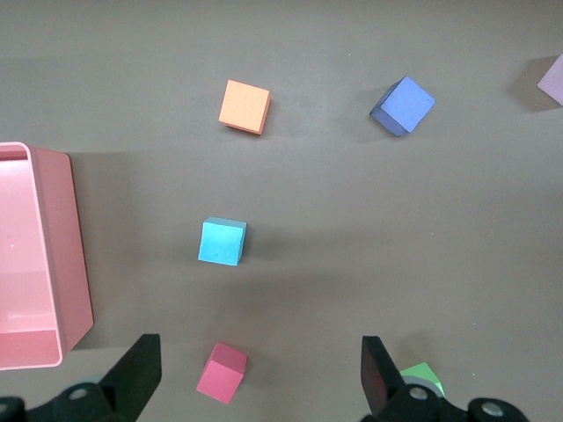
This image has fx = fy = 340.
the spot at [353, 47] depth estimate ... 54 cm
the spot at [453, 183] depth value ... 57 cm
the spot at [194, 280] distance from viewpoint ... 59 cm
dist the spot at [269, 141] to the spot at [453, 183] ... 32 cm
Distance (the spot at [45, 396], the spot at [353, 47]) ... 81 cm
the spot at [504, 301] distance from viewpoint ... 60 cm
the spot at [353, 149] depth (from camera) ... 56 cm
